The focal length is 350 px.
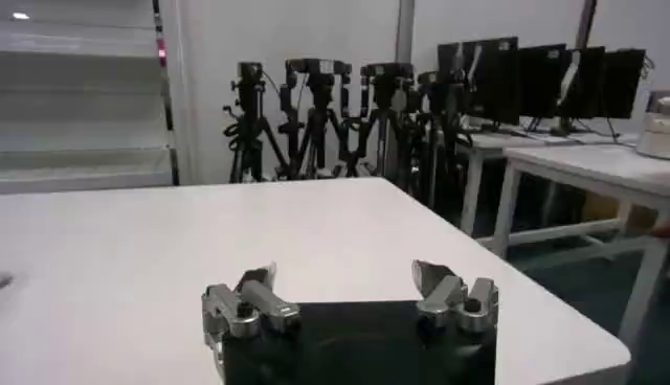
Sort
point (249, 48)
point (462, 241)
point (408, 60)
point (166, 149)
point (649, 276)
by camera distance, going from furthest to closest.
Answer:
point (408, 60) > point (249, 48) > point (166, 149) > point (649, 276) > point (462, 241)

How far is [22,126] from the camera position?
1217mm

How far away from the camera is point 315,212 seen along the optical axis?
1.935 ft

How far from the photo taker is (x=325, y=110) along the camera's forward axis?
1312 mm

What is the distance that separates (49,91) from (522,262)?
2118 millimetres

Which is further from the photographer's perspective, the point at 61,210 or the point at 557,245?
the point at 557,245

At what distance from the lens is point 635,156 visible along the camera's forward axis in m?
1.167

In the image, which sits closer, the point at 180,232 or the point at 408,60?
the point at 180,232

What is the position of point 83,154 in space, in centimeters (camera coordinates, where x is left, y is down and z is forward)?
(92.2, -16.2, 123.6)

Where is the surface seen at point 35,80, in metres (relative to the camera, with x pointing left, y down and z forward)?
(1.057, -0.414, 1.193)

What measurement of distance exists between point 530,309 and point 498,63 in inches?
54.58

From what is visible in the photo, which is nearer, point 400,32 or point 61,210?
point 61,210

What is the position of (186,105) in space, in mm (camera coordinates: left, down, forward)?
(654, -403, 1481)

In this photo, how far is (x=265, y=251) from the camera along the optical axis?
455mm

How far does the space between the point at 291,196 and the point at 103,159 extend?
87.6 centimetres

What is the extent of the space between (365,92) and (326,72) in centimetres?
29.6

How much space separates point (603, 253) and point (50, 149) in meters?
2.545

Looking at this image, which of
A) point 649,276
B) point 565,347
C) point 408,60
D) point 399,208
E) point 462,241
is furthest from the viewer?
point 408,60

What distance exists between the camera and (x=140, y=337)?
0.973 ft

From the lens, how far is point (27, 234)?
0.484m

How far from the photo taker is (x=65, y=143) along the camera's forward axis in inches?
50.20

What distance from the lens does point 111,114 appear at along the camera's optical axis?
1292 millimetres

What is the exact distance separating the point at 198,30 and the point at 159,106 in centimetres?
39.5
